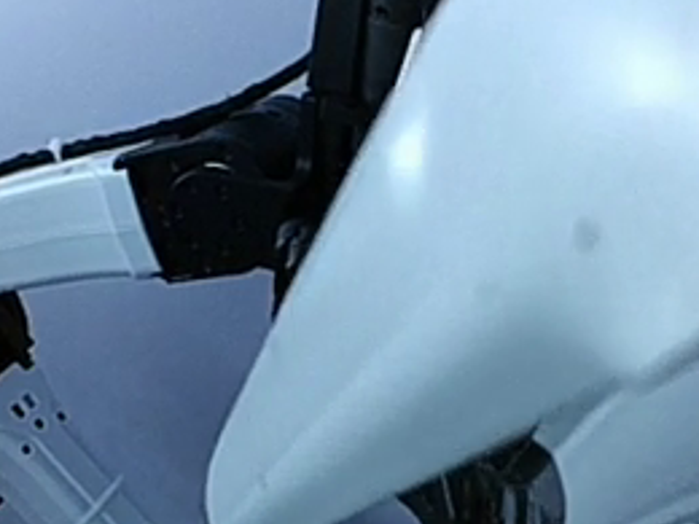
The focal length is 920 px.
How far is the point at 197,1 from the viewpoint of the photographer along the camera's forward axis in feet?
2.18

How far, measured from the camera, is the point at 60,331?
73.4 centimetres

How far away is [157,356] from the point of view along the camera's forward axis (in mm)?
736

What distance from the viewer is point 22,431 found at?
0.49m

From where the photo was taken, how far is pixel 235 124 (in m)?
0.36

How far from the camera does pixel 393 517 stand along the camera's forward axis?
758mm

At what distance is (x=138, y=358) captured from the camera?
0.74m

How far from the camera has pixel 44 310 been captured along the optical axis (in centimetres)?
72.8
